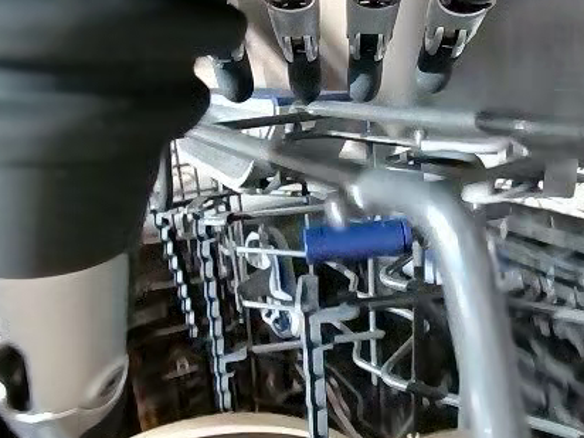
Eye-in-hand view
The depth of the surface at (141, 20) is 5.7 centimeters.
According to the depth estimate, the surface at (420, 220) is 8.8 centimeters from the camera.
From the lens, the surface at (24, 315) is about 8.1 centimeters away.
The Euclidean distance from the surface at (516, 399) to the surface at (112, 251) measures 7.5 centimeters.
